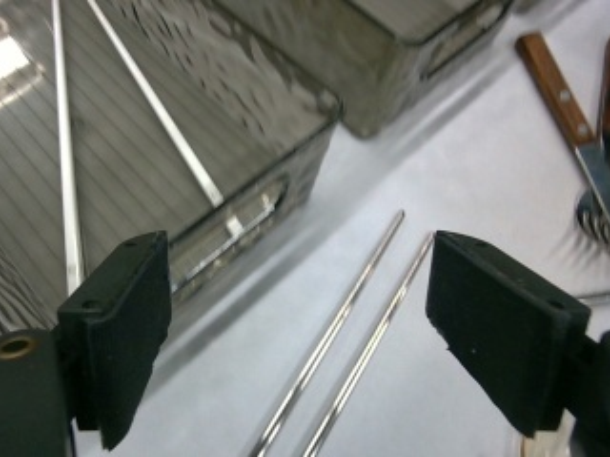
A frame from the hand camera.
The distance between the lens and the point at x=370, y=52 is 8.3 in.
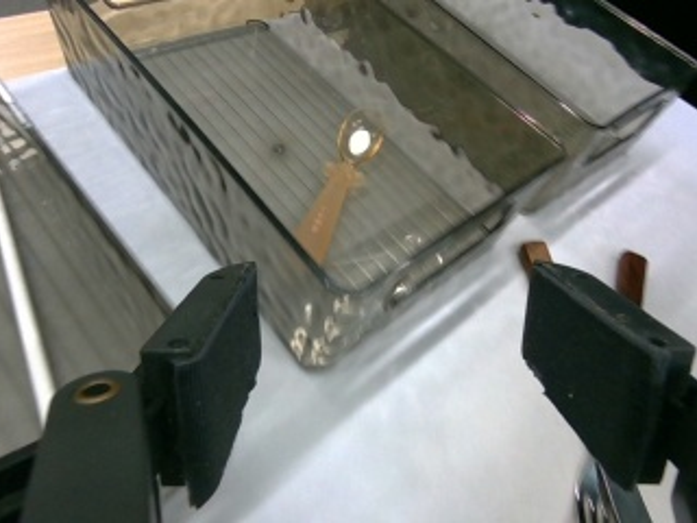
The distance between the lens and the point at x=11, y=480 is 2.4 in.
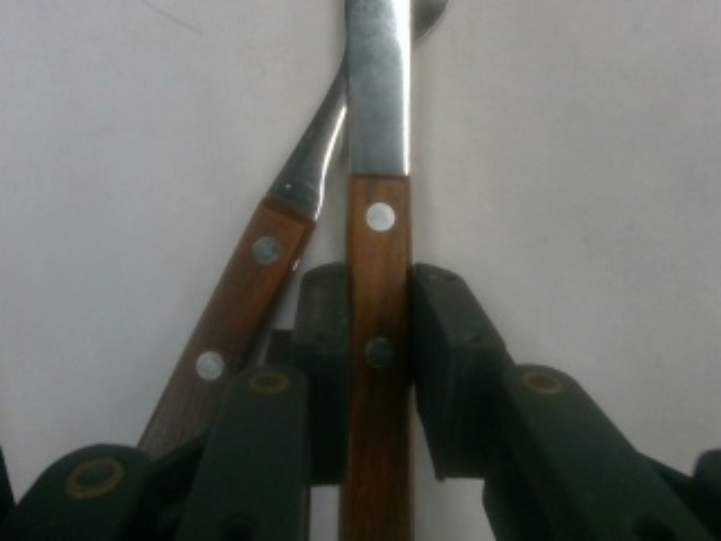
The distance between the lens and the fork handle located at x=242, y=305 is 3.5 in.
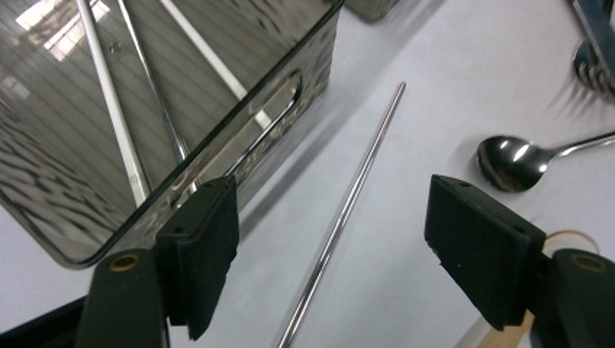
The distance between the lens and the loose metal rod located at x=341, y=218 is 7.4 in.
